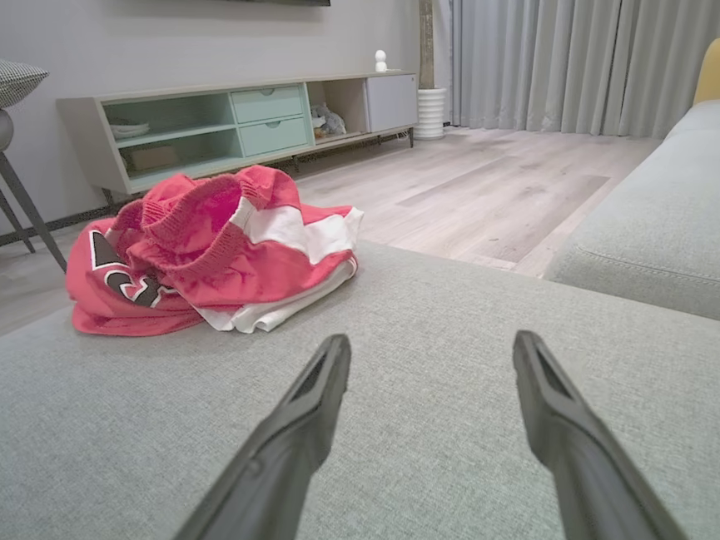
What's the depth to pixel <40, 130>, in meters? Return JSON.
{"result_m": 1.91}
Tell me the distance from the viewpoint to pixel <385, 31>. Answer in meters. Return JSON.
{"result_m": 3.20}
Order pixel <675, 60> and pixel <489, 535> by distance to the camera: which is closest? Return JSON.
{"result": "pixel <489, 535>"}
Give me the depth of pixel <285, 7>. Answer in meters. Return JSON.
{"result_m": 2.58}
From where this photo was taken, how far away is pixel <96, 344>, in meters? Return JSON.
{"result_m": 0.35}
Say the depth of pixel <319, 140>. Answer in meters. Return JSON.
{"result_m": 2.62}
